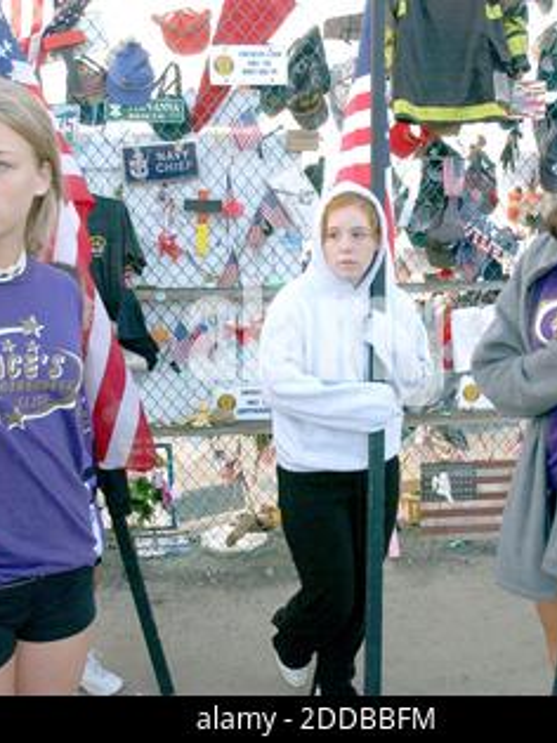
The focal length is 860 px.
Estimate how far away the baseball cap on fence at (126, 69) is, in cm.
457.4
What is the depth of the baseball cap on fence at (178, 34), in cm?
459.8
